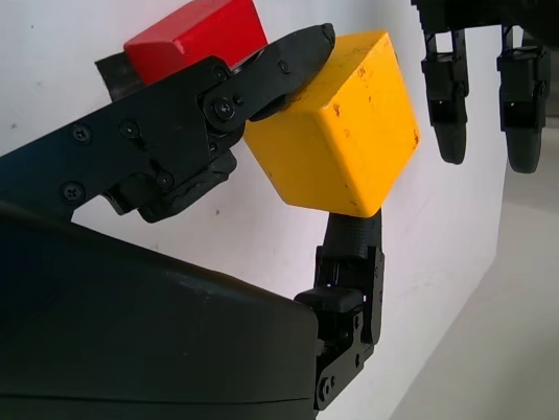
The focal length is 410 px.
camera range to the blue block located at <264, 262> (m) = Not in frame
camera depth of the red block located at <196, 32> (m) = 0.172
